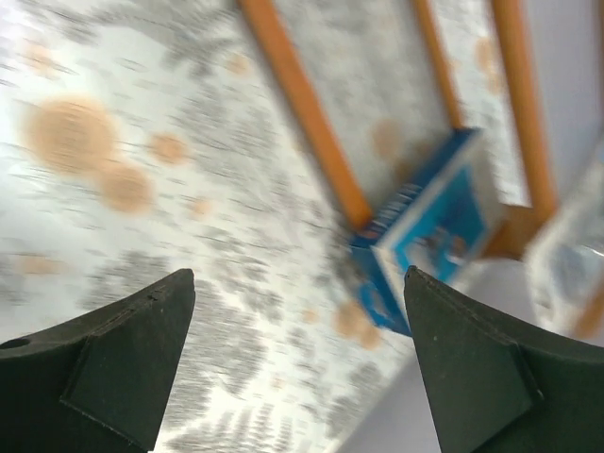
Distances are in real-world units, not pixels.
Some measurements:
Input: For the log: distance between point x=473, y=123 and point x=98, y=385?
Output: Approximately 18.7 inches.
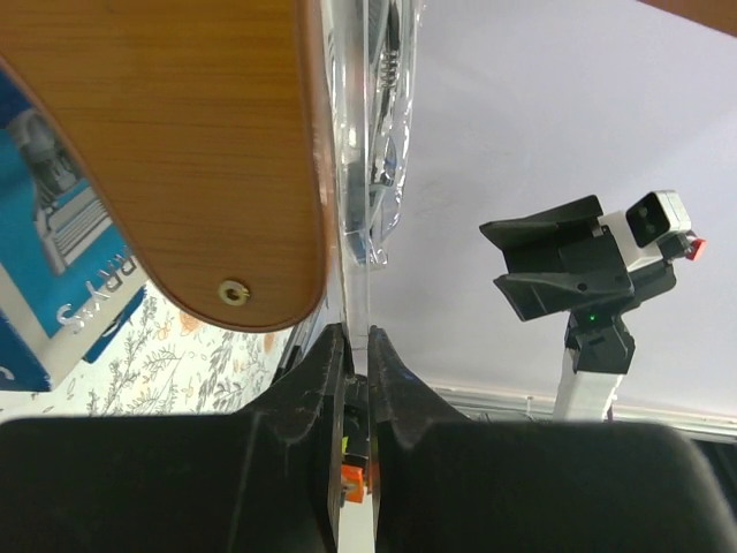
Input: For the log: distance between point x=475, y=365 and point x=516, y=357?
Output: Approximately 3.5 inches.
